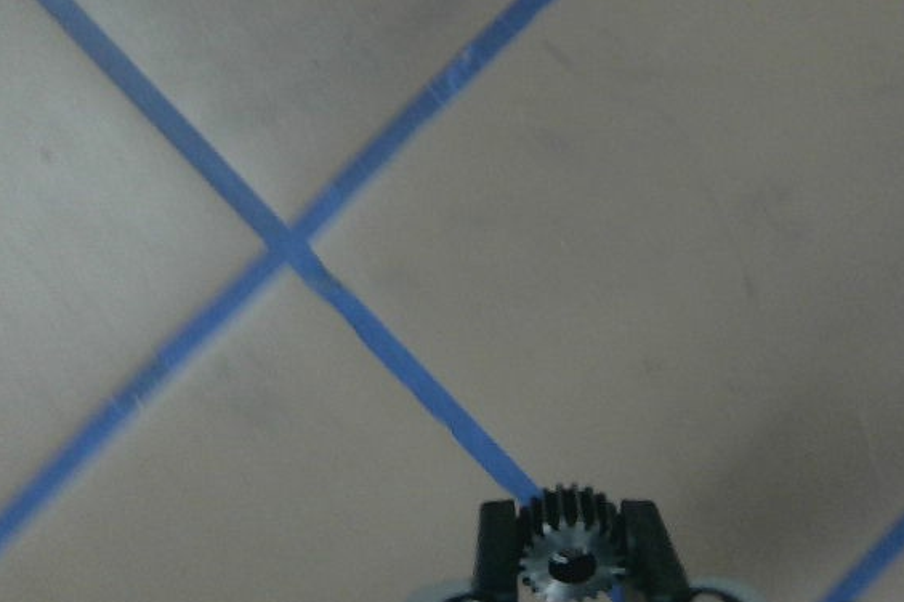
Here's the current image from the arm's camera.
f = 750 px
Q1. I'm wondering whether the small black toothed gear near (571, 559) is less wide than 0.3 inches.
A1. no

